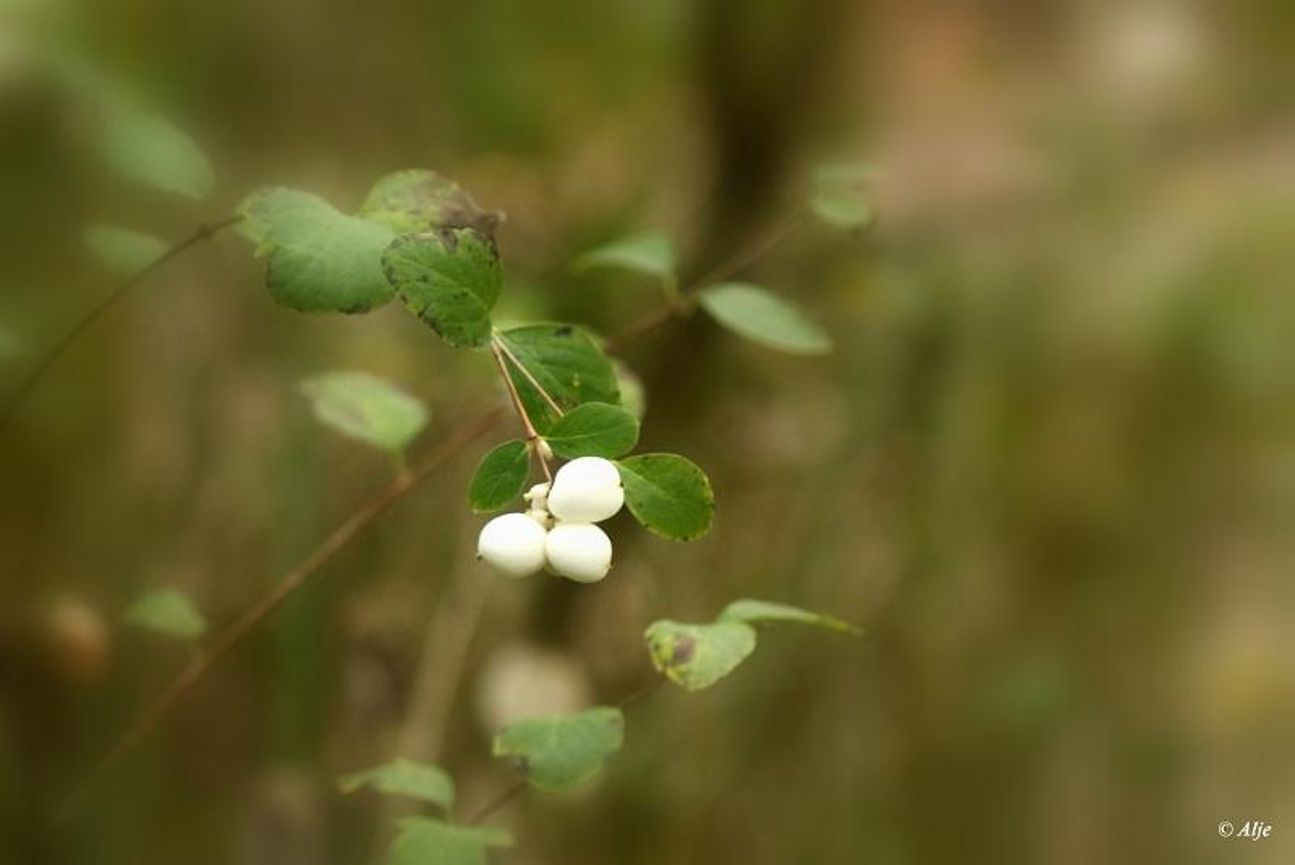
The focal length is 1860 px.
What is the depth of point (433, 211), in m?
0.288
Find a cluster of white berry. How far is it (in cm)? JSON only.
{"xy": [559, 525], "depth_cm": 26.7}
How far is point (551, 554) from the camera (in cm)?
26.5
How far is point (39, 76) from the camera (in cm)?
40.1
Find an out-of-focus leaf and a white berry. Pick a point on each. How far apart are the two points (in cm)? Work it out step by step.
Out-of-focus leaf: at (316, 251), depth ≈ 27.1 cm
White berry: at (586, 491), depth ≈ 25.9 cm
Gap in the image plane ≈ 5.3 cm
Depth gap = 27.1 − 25.9 = 1.2 cm
Straight-line distance = √(gap in the image plane² + depth gap²) = √(5.3² + 1.2²) = 5.4 cm
